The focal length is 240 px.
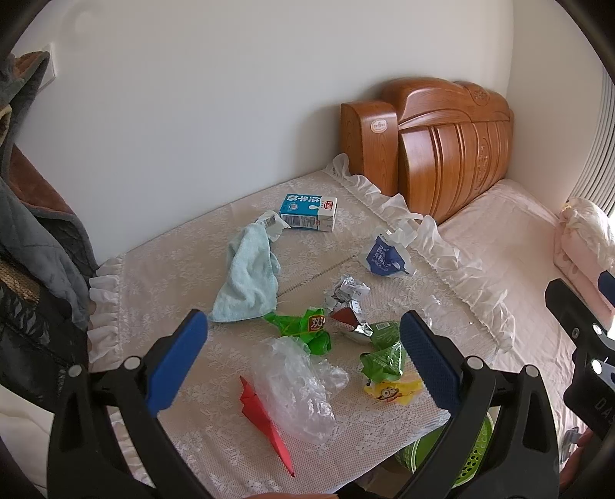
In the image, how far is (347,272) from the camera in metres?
0.40

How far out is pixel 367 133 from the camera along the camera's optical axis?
499 millimetres

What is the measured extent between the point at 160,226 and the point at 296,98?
0.45m

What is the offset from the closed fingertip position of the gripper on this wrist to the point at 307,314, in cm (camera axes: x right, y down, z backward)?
(0.7, 4.8, -17.3)

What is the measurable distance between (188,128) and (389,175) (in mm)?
517

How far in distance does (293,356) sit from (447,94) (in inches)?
34.21

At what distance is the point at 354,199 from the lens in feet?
1.74

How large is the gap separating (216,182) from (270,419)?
48.9 centimetres

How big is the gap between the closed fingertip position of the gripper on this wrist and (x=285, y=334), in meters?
0.20

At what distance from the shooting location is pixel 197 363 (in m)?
0.30

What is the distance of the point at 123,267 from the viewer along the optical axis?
1.444 ft

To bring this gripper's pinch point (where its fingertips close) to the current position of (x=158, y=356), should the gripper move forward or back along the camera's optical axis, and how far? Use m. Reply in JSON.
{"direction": "back", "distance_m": 0.061}

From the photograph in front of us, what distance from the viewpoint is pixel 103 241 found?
42.4 centimetres

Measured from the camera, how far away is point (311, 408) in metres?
0.20

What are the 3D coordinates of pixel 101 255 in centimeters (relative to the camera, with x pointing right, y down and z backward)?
(-50.7, 1.3, -43.8)

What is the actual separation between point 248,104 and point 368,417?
23.55 inches

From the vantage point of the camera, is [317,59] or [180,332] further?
[317,59]

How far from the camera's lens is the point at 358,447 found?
8.36 inches

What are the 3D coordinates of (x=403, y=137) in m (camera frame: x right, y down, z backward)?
(0.272, -0.307, -0.551)

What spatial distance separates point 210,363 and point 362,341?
0.22 metres

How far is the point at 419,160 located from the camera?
599 mm

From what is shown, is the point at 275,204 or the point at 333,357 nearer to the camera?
the point at 333,357

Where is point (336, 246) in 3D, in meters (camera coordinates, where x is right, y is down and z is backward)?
(0.063, -0.008, -0.438)

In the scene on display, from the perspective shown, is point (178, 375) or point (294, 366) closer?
point (178, 375)

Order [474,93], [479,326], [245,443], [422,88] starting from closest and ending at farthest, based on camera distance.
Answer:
[245,443], [479,326], [422,88], [474,93]

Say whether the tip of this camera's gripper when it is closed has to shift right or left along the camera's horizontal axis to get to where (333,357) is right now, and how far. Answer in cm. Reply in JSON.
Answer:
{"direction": "right", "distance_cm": 4.2}

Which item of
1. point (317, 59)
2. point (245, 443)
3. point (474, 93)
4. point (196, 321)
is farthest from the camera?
point (474, 93)
